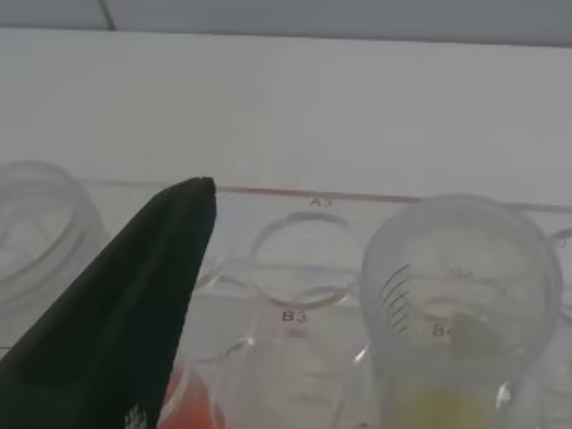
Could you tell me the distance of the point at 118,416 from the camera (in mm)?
84

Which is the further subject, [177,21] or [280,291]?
[177,21]

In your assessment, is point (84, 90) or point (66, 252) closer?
point (66, 252)

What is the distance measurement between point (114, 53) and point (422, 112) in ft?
0.567

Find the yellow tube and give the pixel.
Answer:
(448, 357)

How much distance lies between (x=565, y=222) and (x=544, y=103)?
0.258ft

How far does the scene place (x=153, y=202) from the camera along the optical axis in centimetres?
11.3

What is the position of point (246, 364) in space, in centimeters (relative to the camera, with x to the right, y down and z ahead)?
(-1.2, 4.8, 19.9)

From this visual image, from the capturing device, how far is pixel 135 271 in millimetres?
97

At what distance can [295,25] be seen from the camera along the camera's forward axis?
0.338m

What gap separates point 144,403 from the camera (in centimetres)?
9.2

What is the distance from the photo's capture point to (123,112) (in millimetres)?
316

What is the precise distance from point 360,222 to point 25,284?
0.160 metres

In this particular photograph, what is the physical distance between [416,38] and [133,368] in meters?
0.282

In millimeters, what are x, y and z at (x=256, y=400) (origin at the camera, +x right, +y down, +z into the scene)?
(-9, 58, 191)

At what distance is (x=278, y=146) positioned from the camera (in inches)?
11.32

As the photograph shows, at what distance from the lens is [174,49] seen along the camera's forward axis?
13.63 inches

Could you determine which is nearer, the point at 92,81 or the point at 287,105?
the point at 287,105
